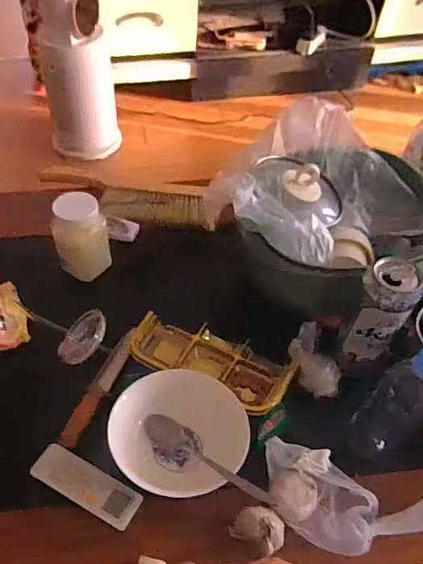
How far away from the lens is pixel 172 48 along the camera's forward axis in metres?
1.885

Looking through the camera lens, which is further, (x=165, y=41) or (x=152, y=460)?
(x=165, y=41)

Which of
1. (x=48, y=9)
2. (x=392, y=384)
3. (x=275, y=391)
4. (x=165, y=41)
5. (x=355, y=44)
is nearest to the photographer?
(x=392, y=384)

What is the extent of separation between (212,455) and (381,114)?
1820 millimetres

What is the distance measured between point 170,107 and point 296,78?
19.61 inches

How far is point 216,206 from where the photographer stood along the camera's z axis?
731 mm

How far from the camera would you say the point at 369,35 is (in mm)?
2037

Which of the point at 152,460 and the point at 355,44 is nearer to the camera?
the point at 152,460

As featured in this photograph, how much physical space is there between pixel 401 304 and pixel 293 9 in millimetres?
1703

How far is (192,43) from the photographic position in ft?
6.219

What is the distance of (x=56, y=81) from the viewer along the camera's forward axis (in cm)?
156.1

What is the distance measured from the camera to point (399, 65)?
2231 mm

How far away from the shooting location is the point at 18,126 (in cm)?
236.8

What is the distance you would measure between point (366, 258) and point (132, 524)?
0.454 meters

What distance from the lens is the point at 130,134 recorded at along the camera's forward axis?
1.800 m

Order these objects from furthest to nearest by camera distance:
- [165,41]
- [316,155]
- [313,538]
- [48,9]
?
[165,41] > [48,9] > [316,155] > [313,538]

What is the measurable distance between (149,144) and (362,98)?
88.4 centimetres

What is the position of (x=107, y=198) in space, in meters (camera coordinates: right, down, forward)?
(-0.192, -0.135, 0.857)

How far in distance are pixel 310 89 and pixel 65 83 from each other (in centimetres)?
97.7

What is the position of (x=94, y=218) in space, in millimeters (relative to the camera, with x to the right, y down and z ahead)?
(-173, -82, 684)

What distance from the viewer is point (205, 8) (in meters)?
1.878

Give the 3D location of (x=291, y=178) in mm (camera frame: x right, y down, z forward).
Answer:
(101, -123, 679)
